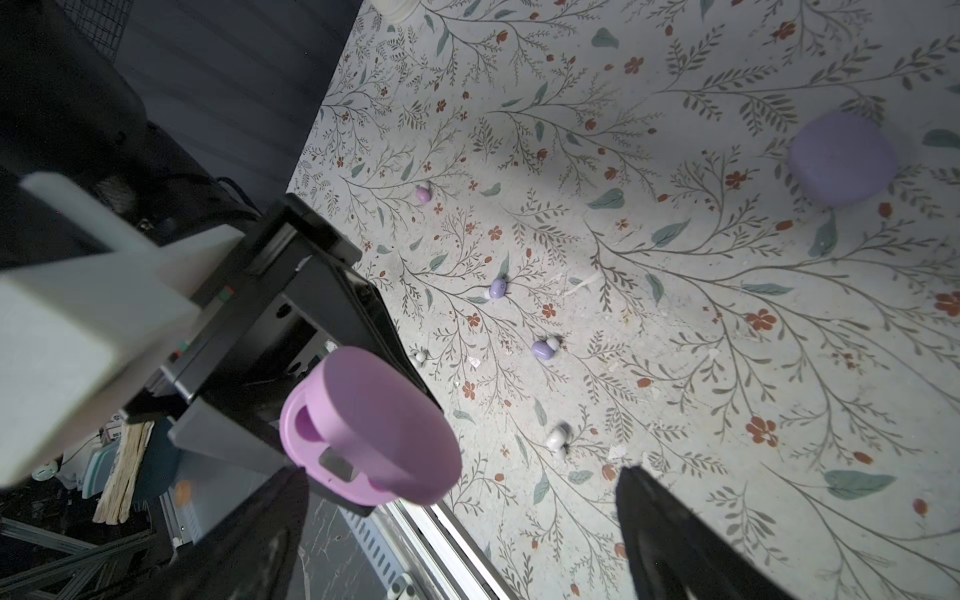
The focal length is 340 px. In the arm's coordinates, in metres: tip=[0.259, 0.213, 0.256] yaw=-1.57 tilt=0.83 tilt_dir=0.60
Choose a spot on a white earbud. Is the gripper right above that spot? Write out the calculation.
White earbud: pixel (557, 439)
Going straight down, the gripper lands at: (610, 406)
Gap right in the image ≈ -0.045 m
Gap up in the image ≈ -0.028 m
Image right, in the arm's axes = (cos(yaw), sin(yaw)) = (cos(-1.57), sin(-1.57)) = (0.001, -1.000)
Image up, in the arm's axes = (-sin(yaw), cos(yaw)) = (1.000, 0.001)
Move = gap right · image right + gap up · image up = -0.045 · (0.001, -1.000) + (-0.028) · (1.000, 0.001) = (-0.028, 0.045) m
New position = tip + move = (0.259, 0.213) + (-0.028, 0.045) = (0.231, 0.258) m
Distance to move = √((-0.028)² + 0.045²) = 0.053 m
Lined up (within 0.02 m)? 0.053 ≥ 0.02, so no
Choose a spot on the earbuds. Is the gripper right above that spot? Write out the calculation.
Earbuds: pixel (543, 349)
Going straight down, the gripper lands at: (610, 406)
Gap right in the image ≈ -0.056 m
Gap up in the image ≈ 0.048 m
Image right, in the arm's axes = (cos(yaw), sin(yaw)) = (cos(-1.57), sin(-1.57)) = (0.001, -1.000)
Image up, in the arm's axes = (-sin(yaw), cos(yaw)) = (1.000, 0.001)
Move = gap right · image right + gap up · image up = -0.056 · (0.001, -1.000) + 0.048 · (1.000, 0.001) = (0.048, 0.056) m
New position = tip + move = (0.259, 0.213) + (0.048, 0.056) = (0.307, 0.269) m
Distance to move = √(0.048² + 0.056²) = 0.074 m
Lined up (within 0.02 m)? 0.074 ≥ 0.02, so no
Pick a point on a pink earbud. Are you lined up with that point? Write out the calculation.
Pink earbud: pixel (423, 193)
Going straight down, the gripper lands at: (610, 406)
Gap right in the image ≈ -0.209 m
Gap up in the image ≈ 0.238 m
Image right, in the arm's axes = (cos(yaw), sin(yaw)) = (cos(-1.57), sin(-1.57)) = (0.001, -1.000)
Image up, in the arm's axes = (-sin(yaw), cos(yaw)) = (1.000, 0.001)
Move = gap right · image right + gap up · image up = -0.209 · (0.001, -1.000) + 0.238 · (1.000, 0.001) = (0.238, 0.209) m
New position = tip + move = (0.259, 0.213) + (0.238, 0.209) = (0.497, 0.422) m
Distance to move = √(0.238² + 0.209²) = 0.317 m
Lined up (within 0.02 m)? 0.317 ≥ 0.02, so no
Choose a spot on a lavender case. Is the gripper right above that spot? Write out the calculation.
Lavender case: pixel (842, 156)
Going straight down, the gripper lands at: (610, 406)
Gap right in the image ≈ 0.157 m
Gap up in the image ≈ 0.160 m
Image right, in the arm's axes = (cos(yaw), sin(yaw)) = (cos(-1.57), sin(-1.57)) = (0.001, -1.000)
Image up, in the arm's axes = (-sin(yaw), cos(yaw)) = (1.000, 0.001)
Move = gap right · image right + gap up · image up = 0.157 · (0.001, -1.000) + 0.160 · (1.000, 0.001) = (0.160, -0.157) m
New position = tip + move = (0.259, 0.213) + (0.160, -0.157) = (0.419, 0.056) m
Distance to move = √(0.160² + (-0.157)²) = 0.224 m
Lined up (within 0.02 m)? 0.224 ≥ 0.02, so no
